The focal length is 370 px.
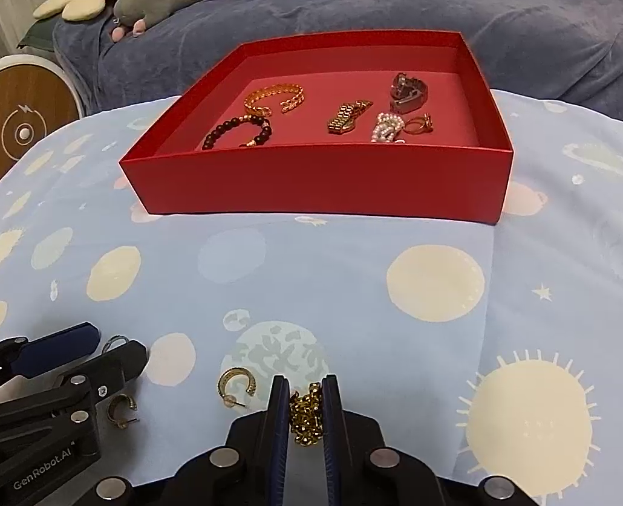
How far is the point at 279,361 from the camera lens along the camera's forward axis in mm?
164

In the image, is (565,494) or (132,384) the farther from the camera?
(132,384)

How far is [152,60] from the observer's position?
34.54 inches

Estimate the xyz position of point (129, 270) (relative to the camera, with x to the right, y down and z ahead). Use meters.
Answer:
(-0.118, 0.009, 0.223)

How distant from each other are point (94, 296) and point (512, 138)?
320 millimetres

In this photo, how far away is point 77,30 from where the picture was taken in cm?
88.3

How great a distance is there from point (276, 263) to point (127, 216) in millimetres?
141

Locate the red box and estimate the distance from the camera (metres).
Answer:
(321, 184), 0.206 metres

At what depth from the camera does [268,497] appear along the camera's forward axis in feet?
0.22

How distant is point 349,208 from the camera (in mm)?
216

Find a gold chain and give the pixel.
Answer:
(305, 418)

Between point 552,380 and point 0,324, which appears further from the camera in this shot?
point 0,324

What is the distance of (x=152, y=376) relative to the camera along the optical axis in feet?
0.55

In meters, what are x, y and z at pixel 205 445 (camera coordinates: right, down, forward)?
(-0.046, 0.083, 0.141)

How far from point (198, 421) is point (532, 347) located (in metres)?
0.16

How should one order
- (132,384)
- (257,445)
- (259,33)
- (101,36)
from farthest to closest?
(101,36) > (259,33) > (132,384) > (257,445)

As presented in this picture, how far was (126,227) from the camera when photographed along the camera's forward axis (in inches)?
10.10

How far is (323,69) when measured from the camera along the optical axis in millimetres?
379

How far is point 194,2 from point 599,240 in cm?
126.4
